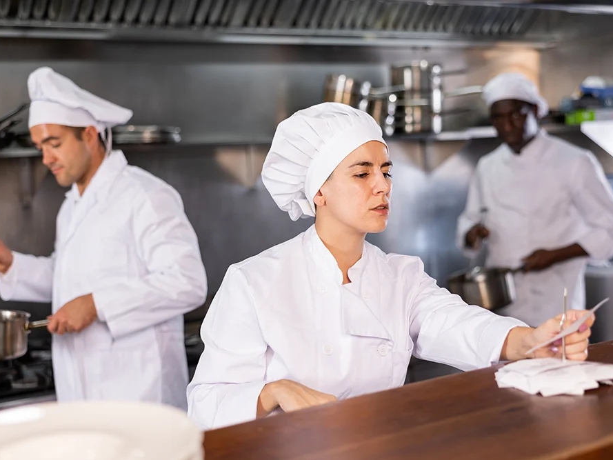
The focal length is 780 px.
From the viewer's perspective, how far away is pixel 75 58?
3348 millimetres

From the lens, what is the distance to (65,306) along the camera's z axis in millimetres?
2384

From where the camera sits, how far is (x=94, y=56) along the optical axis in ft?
11.1

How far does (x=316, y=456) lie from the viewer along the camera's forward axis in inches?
35.8

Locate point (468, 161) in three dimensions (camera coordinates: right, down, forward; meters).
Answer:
(0.89, -0.38, 4.28)

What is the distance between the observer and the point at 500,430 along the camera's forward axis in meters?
0.99

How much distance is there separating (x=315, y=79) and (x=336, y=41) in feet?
0.72

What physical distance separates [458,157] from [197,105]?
1.50 metres

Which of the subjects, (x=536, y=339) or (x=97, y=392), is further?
(x=97, y=392)

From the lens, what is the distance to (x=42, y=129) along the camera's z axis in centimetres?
255

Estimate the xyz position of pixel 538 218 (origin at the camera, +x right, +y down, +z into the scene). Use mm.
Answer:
(1085, -52, 3642)

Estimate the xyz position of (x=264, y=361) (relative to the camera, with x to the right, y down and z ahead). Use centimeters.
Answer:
(-9, 28, 163)

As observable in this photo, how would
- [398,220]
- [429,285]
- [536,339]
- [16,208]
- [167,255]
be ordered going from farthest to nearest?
[398,220] > [16,208] > [167,255] > [429,285] > [536,339]

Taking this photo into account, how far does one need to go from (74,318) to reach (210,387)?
0.93m

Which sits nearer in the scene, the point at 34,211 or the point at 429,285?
the point at 429,285

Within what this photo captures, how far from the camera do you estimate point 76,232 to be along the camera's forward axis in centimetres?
260

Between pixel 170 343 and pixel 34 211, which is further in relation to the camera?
pixel 34 211

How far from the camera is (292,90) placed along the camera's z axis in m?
3.83

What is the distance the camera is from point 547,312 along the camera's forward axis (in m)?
3.57

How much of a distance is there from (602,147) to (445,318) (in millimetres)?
3060

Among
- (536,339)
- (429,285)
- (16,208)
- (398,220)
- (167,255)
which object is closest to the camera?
(536,339)

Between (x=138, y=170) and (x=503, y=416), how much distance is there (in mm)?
1903

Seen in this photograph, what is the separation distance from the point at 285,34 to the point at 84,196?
57.6 inches
